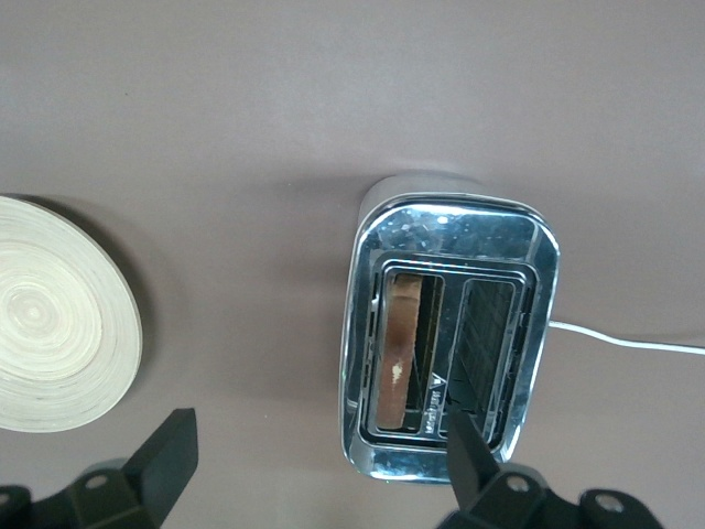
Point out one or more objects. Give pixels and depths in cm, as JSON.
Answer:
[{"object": "toaster", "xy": [457, 230], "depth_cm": 30.0}]

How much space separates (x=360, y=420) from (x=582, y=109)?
38.7 centimetres

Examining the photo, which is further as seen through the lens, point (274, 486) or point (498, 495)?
point (274, 486)

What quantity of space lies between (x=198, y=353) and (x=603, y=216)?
51.2 cm

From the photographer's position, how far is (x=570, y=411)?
1.803ft

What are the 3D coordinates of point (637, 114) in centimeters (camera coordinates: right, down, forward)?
(29.7, -16.0, 44.5)

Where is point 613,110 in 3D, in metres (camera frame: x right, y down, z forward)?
(0.271, -0.164, 0.445)

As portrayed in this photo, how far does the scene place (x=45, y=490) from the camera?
0.62m

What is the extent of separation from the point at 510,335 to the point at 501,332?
0.41 inches

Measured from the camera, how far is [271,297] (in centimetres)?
51.8

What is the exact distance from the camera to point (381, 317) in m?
0.32

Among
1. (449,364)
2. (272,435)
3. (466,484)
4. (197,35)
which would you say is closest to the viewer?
(466,484)

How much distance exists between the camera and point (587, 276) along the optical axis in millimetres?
497

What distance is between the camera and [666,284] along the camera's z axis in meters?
0.50

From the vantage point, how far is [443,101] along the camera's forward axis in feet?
1.47

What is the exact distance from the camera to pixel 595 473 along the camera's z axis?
57.5 centimetres

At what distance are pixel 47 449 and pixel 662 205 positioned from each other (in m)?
0.85

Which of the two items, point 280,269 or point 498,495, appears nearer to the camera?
point 498,495
